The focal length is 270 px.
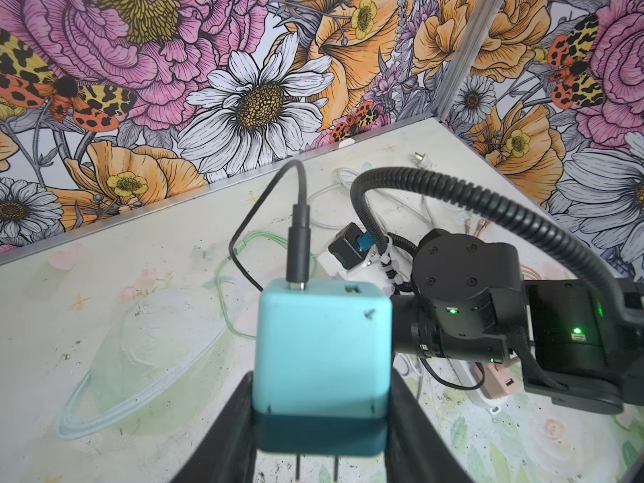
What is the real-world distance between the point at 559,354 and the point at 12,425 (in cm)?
60.3

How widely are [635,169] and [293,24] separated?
705mm

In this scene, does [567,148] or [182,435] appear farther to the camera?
[567,148]

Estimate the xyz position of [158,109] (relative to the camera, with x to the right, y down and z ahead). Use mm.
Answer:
(-273, -207, 445)

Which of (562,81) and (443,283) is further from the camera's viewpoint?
(562,81)

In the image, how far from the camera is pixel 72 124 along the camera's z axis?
1.320 ft

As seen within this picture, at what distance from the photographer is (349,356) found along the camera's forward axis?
3.15 inches

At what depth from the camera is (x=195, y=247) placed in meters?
0.50

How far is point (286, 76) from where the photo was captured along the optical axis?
0.52m

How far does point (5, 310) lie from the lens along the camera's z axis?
0.42 metres

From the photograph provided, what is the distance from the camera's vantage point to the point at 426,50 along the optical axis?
653 mm

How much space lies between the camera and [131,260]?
47.8 cm

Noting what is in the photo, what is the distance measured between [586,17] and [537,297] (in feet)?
2.02

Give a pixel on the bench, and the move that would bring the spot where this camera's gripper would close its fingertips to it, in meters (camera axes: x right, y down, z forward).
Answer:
(69, 334), offset (-0.377, 0.082, 0.313)

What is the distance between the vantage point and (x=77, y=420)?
35.8 cm

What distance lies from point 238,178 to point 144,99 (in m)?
0.22

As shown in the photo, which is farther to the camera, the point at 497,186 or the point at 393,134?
the point at 393,134

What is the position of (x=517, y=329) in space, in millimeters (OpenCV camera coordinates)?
(142, 59, 199)
